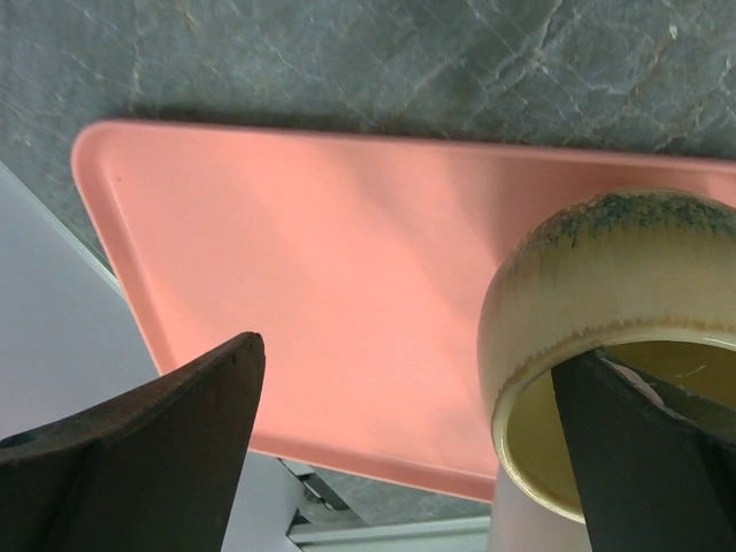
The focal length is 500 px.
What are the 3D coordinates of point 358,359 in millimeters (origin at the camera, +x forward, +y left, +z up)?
(273, 5, -46)

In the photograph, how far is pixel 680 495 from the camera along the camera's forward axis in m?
0.073

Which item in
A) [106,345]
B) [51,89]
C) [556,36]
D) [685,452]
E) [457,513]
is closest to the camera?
[685,452]

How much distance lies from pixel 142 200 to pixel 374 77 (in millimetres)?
137

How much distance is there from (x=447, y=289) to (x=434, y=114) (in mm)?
80

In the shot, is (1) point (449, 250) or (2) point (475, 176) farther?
(1) point (449, 250)

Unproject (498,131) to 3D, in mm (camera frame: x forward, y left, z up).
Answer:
(182, -49, 54)

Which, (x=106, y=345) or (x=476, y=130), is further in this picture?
(x=106, y=345)

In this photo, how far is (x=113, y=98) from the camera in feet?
0.750

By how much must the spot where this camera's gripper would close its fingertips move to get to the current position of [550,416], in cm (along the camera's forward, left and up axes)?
(1.1, -4.9, -2.8)

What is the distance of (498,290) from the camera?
0.485 feet

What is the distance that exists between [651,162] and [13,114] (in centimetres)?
28.3

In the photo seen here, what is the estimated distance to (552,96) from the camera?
169mm

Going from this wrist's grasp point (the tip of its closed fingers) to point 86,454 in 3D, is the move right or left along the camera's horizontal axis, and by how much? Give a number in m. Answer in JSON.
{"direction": "left", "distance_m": 0.050}

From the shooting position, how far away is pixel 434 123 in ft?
0.618

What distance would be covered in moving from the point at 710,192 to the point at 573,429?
0.350 ft

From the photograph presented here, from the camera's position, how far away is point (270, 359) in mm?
296

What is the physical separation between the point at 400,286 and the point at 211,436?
0.137m

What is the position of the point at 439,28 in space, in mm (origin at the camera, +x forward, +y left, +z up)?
(169, -25, 85)

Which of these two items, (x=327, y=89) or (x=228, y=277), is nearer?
(x=327, y=89)

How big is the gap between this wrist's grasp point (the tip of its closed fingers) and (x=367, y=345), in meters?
0.119

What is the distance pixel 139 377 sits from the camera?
37.6 cm

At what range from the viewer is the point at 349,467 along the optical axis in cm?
32.1

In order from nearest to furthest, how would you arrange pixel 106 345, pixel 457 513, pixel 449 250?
pixel 449 250 < pixel 457 513 < pixel 106 345

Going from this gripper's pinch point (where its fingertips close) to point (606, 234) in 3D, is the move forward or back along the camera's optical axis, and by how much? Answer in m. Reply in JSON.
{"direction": "back", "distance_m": 0.024}

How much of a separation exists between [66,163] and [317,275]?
138 mm

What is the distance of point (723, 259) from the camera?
0.364 ft
